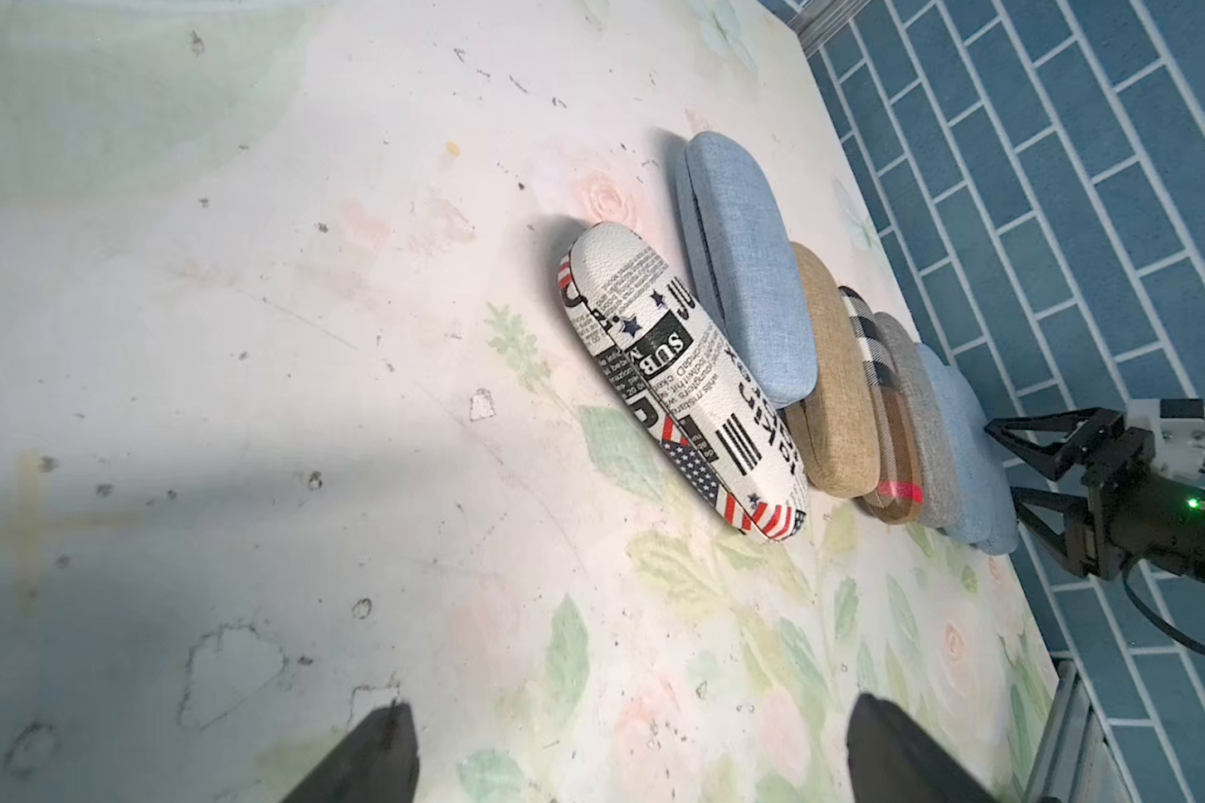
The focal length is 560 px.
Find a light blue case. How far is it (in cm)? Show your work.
Pixel: (734, 233)
Edge pixels: (707, 132), (779, 407)
Size in pixels = sqrt((779 - 707)^2 + (407 - 132)^2) = 284 px
Real size: about 15.3 cm
Depth = focal length * real size / size in pixels = 560 * 15.3 / 284 = 30.2 cm
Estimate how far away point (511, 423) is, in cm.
20.5
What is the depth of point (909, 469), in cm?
35.2
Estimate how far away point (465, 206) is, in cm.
22.4
